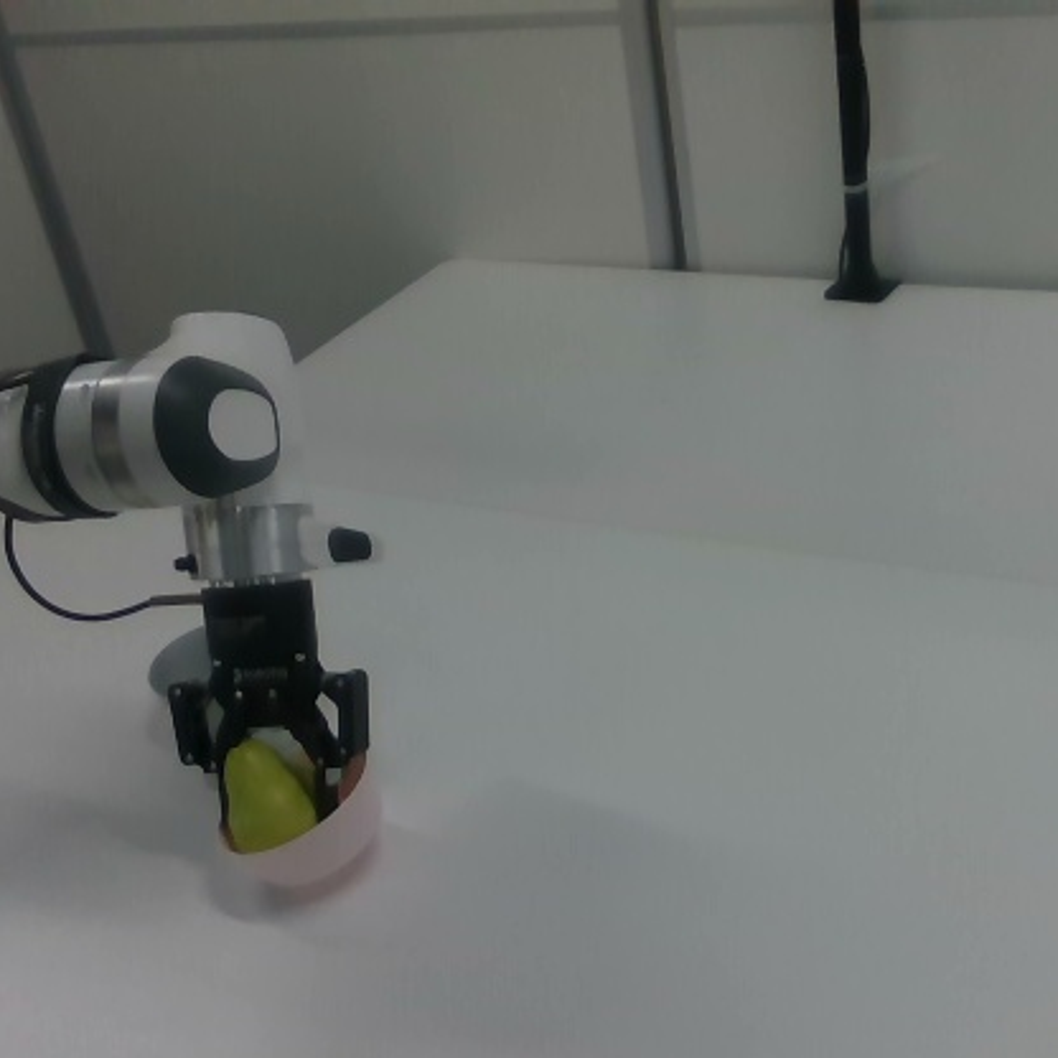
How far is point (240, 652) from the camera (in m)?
1.050
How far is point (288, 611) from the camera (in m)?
1.058
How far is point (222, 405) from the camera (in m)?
0.965
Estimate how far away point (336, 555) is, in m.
1.078
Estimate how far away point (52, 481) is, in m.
0.971
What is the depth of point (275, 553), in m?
1.045
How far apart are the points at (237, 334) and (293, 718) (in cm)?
26.3
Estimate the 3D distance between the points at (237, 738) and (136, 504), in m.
0.196
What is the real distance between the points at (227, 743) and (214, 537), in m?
0.150
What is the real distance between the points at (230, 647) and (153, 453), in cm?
16.4
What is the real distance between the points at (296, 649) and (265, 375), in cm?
18.8
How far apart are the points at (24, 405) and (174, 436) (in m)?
0.108
